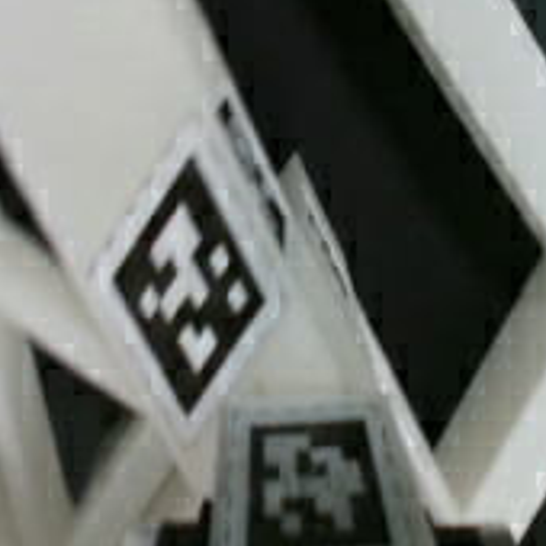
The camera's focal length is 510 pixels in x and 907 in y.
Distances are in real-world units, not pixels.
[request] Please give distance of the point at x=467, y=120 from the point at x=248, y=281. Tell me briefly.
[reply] The distance is about 4.3 inches.
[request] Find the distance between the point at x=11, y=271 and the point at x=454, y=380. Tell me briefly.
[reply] Around 6.3 inches, point to point.
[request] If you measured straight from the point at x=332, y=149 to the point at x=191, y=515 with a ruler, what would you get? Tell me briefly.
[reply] I'd say 4.2 inches.
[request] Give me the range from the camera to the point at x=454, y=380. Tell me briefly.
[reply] Around 7.9 inches.
